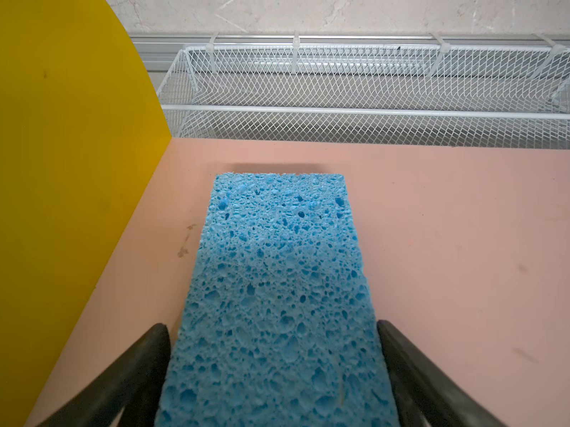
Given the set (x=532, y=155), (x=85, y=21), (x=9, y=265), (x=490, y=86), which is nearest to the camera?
(x=9, y=265)

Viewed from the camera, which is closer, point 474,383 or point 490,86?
point 474,383

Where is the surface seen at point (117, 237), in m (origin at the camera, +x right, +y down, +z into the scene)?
(-0.089, 0.012, 0.122)

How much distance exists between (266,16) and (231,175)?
0.22 meters

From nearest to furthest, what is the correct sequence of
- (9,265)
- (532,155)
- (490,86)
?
(9,265)
(532,155)
(490,86)

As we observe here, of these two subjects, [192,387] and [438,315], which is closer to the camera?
[192,387]

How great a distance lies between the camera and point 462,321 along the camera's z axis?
4.29 inches

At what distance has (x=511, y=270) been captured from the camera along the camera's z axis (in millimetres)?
124

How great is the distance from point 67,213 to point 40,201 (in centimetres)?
1.2

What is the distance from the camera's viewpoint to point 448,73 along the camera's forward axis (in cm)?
27.4

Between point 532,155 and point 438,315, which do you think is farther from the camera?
point 532,155

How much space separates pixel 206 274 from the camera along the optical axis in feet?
0.32

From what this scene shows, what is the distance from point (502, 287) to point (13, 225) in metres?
0.20

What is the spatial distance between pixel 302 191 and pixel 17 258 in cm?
11.3

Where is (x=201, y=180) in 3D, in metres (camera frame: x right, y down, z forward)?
(-0.055, -0.021, 0.152)

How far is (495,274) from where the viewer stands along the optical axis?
0.403 ft

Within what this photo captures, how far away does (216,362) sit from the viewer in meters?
0.08

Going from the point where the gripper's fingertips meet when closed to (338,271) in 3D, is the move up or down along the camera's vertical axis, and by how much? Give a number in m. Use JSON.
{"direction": "up", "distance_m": 0.025}

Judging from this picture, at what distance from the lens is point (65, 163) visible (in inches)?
3.52

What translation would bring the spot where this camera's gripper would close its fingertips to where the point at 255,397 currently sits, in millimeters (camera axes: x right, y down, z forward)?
(-2, 5, -21)

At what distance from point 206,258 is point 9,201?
66mm

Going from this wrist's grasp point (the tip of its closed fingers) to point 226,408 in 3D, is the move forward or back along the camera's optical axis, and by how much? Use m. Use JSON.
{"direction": "back", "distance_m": 0.024}

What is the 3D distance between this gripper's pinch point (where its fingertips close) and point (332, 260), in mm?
39

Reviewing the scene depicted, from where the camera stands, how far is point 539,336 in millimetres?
107

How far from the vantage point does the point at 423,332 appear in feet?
0.35

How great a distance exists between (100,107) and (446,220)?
0.19 m

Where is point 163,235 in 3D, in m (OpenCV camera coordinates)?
(-0.066, 0.011, 0.127)
